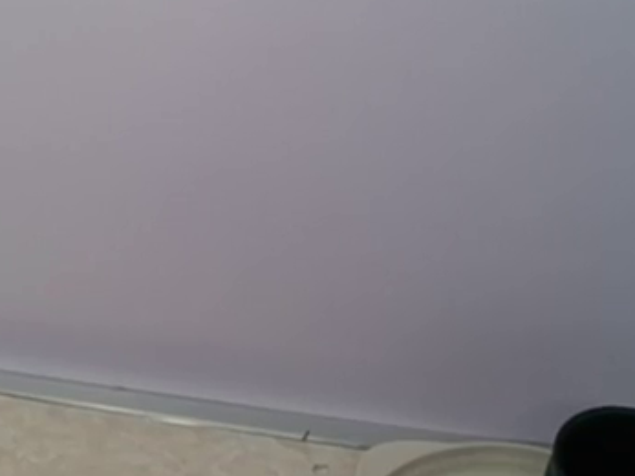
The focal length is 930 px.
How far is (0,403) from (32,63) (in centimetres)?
22.4

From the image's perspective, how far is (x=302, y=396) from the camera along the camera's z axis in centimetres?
61.0

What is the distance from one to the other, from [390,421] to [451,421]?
0.04 meters

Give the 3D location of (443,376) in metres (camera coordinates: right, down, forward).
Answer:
(0.081, 0.087, 0.591)

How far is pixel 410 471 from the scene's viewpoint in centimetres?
53.0

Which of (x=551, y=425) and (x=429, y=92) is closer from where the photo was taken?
(x=429, y=92)

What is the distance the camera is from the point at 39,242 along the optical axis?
572mm

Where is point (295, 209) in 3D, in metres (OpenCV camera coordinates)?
(-0.013, -0.016, 0.543)

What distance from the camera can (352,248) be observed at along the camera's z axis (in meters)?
0.55

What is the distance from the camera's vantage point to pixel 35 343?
24.13 inches

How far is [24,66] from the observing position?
51.4cm

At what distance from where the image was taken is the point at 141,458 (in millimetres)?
553

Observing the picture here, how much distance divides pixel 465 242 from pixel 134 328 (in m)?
0.22

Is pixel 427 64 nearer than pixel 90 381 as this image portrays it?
Yes

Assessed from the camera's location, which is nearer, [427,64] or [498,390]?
[427,64]

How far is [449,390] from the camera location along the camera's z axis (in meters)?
0.60

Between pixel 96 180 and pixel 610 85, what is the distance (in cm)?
29.7

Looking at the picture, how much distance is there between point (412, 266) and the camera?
0.55 metres

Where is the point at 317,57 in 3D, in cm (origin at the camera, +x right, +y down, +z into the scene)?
(0.1, -9.6, 49.7)

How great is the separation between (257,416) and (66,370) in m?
0.14

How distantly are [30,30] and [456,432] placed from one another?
1.205 feet
